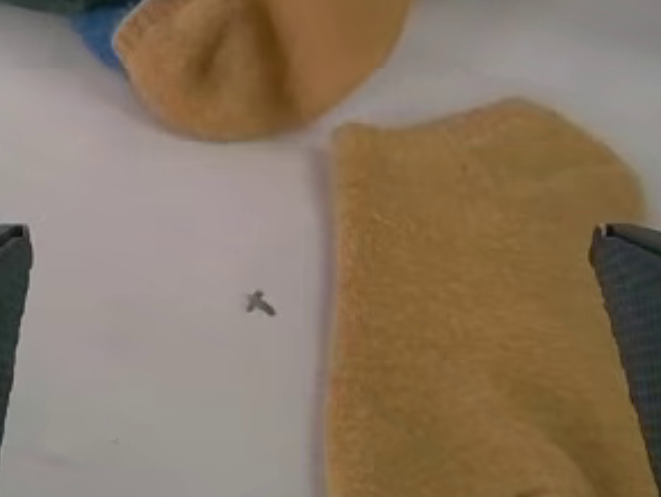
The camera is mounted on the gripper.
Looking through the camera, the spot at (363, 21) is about 258 mm away.
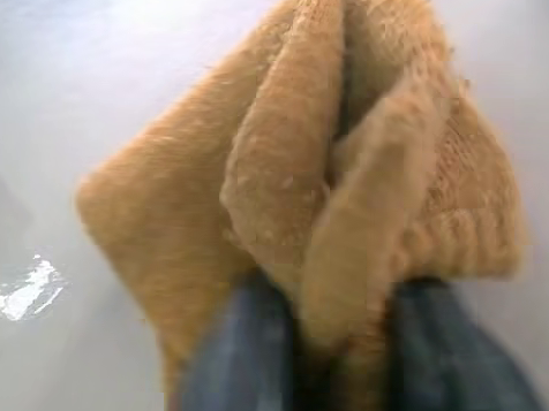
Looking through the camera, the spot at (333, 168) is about 76 mm away.
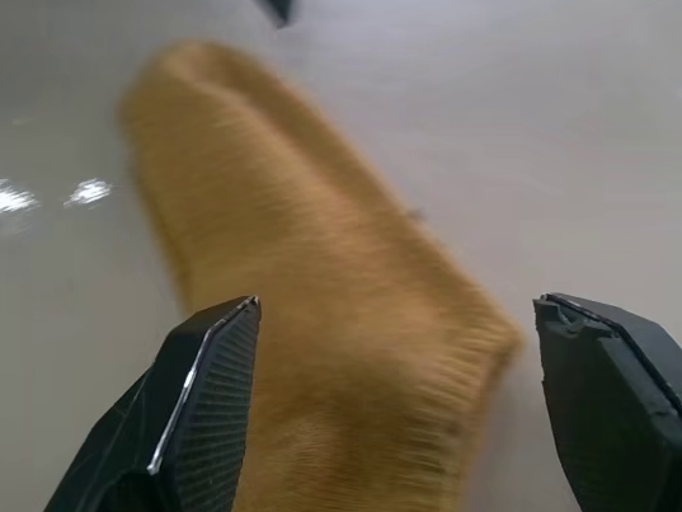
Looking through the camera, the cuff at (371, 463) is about 103 mm away.
